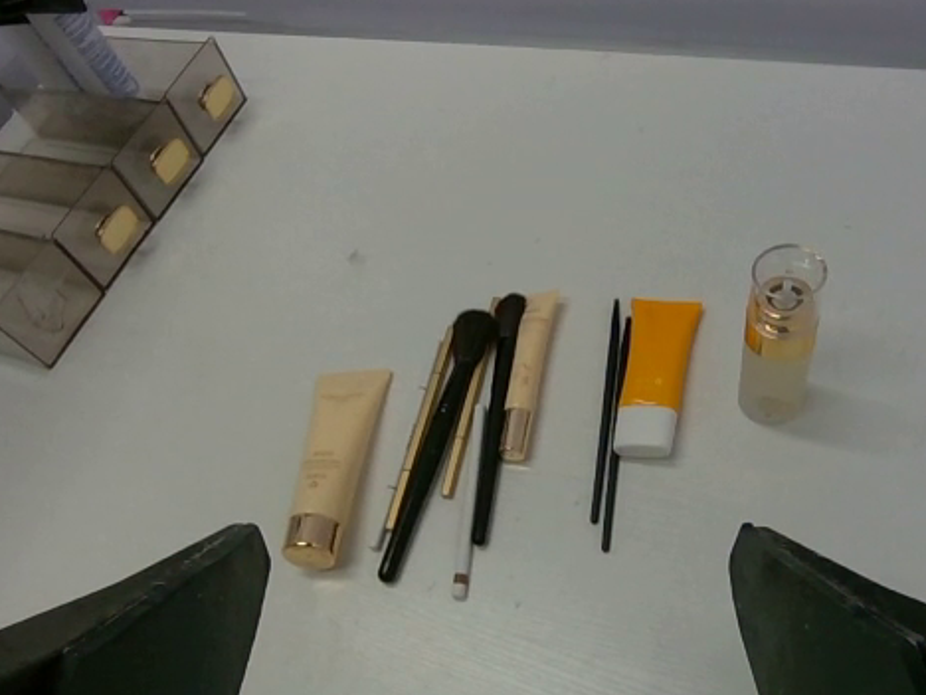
Input: How wide is the beige tube at (333,462) from the gripper's point of view in cm? Return JSON.
Output: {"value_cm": 3.7}
Input: From where this photo was taken, how far away is the beige tube at (333,462) in cm? Return JSON.
Output: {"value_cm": 47.4}
